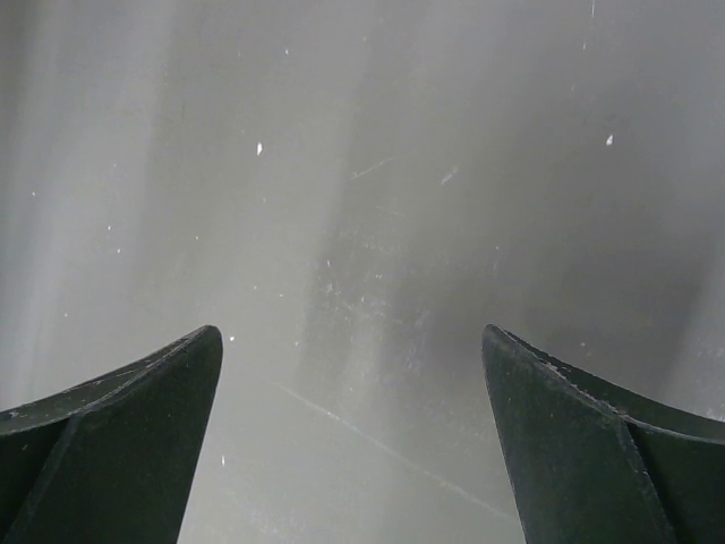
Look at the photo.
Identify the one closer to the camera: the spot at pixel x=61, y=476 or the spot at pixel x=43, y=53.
the spot at pixel x=61, y=476
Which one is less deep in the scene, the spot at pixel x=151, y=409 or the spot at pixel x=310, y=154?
the spot at pixel x=151, y=409
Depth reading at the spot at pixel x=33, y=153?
15.4 inches
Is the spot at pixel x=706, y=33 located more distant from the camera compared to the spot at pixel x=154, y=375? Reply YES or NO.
YES
